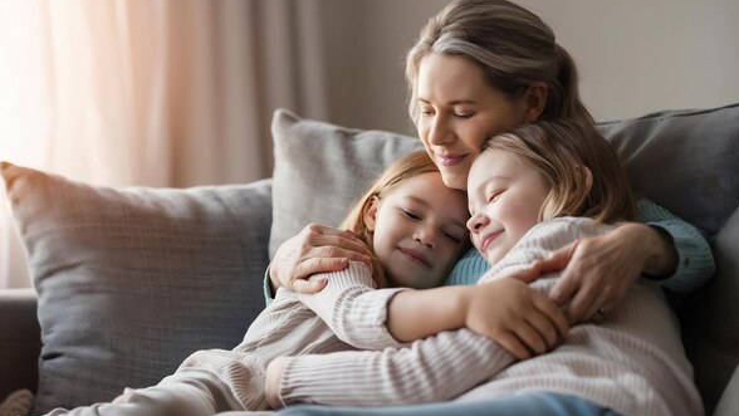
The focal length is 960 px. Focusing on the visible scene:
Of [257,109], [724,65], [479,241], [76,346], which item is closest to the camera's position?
[479,241]

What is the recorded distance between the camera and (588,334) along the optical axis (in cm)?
117

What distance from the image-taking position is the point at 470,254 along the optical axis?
1601mm

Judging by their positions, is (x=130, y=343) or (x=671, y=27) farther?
(x=671, y=27)

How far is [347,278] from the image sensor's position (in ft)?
4.66

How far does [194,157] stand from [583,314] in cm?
172

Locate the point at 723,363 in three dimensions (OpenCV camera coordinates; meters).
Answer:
(0.51, 0.22, 1.37)

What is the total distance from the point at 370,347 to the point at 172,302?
0.67 meters

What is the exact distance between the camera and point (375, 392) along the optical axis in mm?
1182

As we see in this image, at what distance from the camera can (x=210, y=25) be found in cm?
277

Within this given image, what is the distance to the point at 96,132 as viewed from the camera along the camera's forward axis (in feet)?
8.20

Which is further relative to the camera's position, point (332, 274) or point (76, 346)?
point (76, 346)

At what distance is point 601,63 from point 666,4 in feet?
0.72

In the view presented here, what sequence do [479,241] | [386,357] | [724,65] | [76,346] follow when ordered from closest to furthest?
[386,357] < [479,241] < [76,346] < [724,65]

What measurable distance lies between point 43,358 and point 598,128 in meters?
1.11

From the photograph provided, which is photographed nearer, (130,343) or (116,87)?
(130,343)

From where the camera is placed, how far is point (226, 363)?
1.45m

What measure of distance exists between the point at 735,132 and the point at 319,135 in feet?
2.78

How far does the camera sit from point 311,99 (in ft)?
9.66

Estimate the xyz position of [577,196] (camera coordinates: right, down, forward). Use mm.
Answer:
(299, -16, 1381)

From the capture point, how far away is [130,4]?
260cm

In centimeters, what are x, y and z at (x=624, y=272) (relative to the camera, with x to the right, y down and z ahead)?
(33, 8, 124)

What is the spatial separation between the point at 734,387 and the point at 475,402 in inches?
16.1
